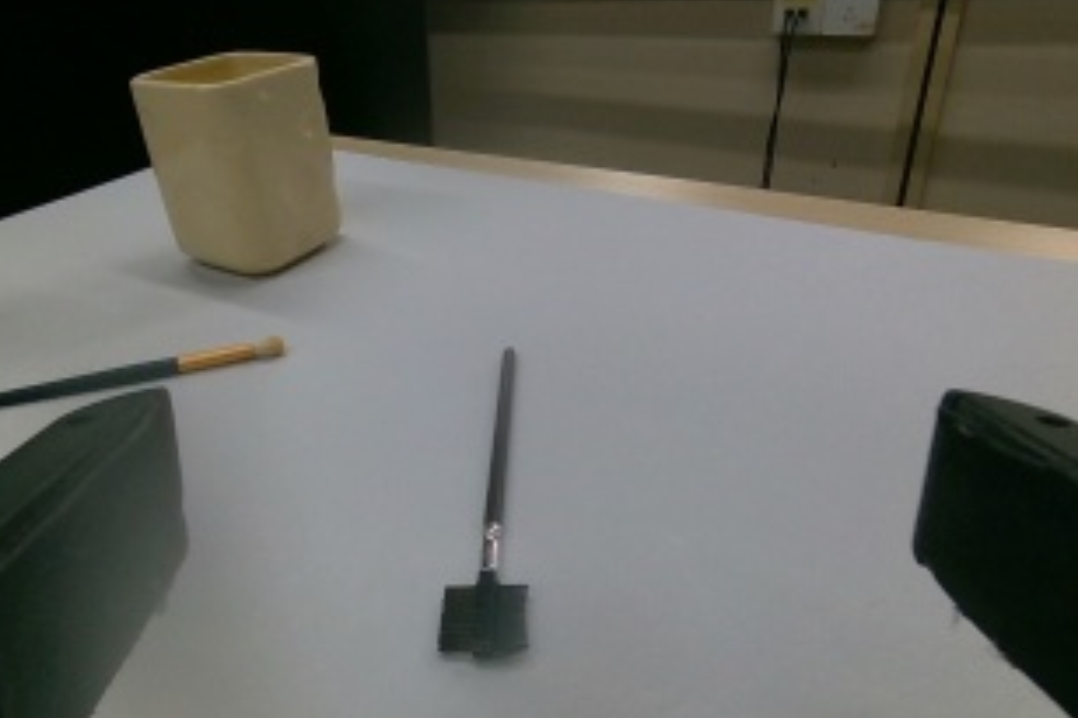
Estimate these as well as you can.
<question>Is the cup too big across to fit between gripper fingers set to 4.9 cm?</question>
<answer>Yes</answer>
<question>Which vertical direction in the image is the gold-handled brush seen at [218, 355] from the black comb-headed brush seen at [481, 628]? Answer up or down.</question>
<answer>Up</answer>
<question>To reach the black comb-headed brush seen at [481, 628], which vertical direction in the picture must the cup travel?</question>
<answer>Down</answer>
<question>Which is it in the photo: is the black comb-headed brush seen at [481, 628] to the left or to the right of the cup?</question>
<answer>Right</answer>
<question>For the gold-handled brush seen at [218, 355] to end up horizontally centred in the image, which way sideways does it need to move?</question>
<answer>Right</answer>
